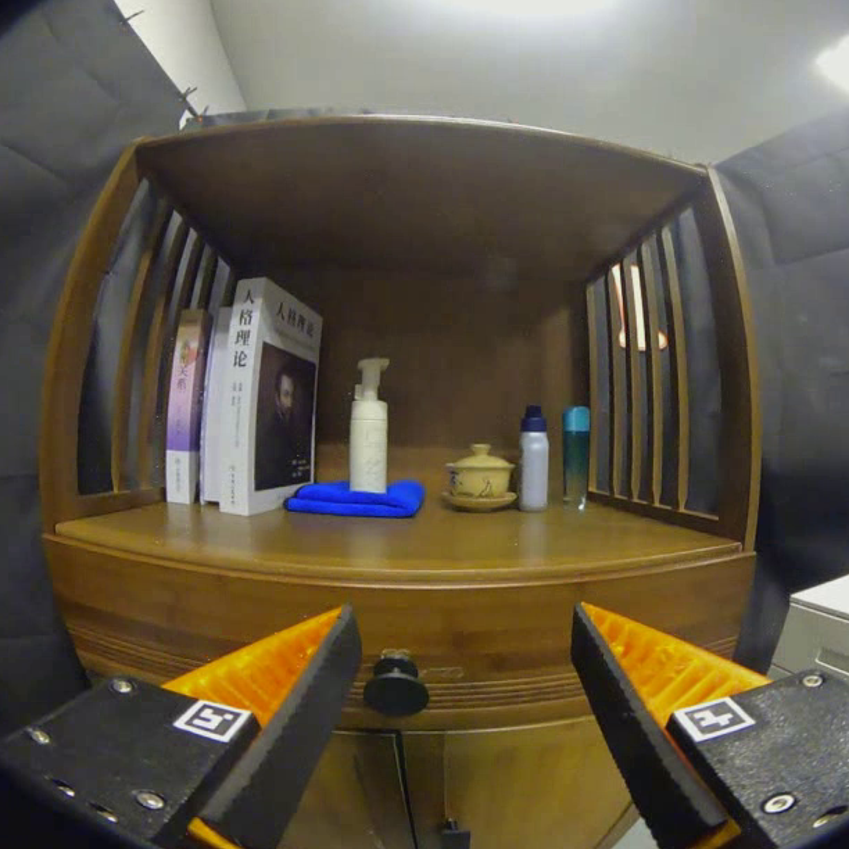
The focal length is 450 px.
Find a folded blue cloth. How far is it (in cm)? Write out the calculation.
Position in the image: (355, 498)
Edge pixels: (287, 499), (422, 499)
Size in the image = 422 − 287 = 135 px
Actual size ≈ 14.1 cm
Depth = focal length × actual size / size in the image = 450 × 14.1 / 135 = 47.0 cm
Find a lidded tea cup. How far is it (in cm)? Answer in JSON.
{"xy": [480, 475], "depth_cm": 50.0}
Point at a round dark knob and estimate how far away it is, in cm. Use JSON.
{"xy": [396, 688], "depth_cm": 19.6}
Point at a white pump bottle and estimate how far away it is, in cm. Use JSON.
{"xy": [366, 429], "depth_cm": 50.4}
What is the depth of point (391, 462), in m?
0.610
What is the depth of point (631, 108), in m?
1.303
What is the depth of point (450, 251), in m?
0.564
